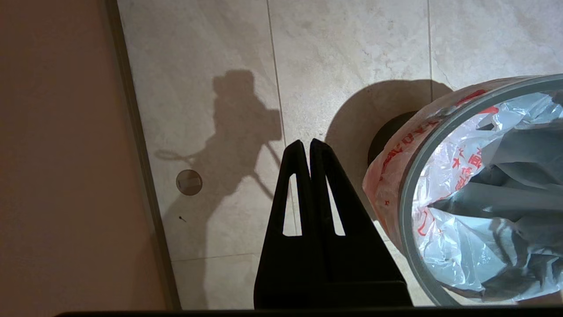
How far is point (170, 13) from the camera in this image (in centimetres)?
60.7

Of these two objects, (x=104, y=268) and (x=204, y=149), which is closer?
(x=104, y=268)

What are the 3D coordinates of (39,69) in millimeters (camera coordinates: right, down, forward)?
(-344, -130, 404)

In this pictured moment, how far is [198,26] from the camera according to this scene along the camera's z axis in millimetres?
606

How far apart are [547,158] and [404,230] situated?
0.224m

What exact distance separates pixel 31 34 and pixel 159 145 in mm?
295

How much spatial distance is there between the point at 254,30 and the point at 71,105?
366 millimetres

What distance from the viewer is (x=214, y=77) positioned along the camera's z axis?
61.8cm

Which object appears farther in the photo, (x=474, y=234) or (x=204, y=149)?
(x=204, y=149)

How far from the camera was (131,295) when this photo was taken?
0.532 meters

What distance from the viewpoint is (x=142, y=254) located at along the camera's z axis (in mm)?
586

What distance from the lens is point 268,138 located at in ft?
2.063

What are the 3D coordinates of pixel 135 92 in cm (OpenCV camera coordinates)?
(-32.5, -15.3, 63.3)

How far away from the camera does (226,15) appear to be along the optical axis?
0.599 metres

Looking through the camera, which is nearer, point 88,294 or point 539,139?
point 539,139

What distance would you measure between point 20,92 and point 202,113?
0.311 meters

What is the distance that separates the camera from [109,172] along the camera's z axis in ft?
1.706
